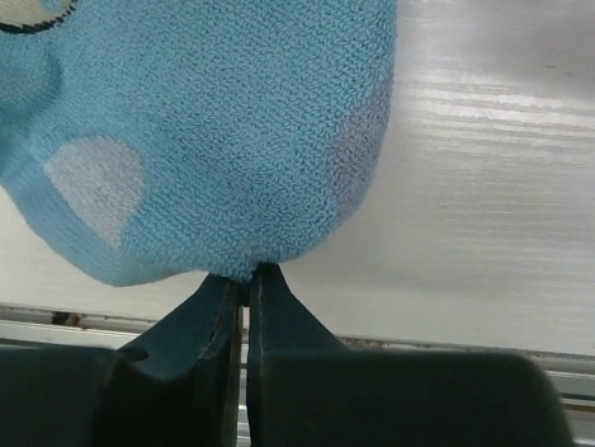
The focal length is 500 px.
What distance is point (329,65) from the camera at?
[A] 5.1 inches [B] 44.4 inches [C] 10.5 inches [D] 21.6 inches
A
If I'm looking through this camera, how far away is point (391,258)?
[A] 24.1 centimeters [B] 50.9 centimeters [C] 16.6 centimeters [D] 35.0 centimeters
C
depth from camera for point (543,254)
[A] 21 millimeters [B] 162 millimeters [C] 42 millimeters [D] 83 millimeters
B
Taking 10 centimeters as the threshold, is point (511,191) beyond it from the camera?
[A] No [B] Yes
B
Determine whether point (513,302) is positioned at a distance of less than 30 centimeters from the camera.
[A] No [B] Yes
B
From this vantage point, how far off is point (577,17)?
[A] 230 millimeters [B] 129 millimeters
B
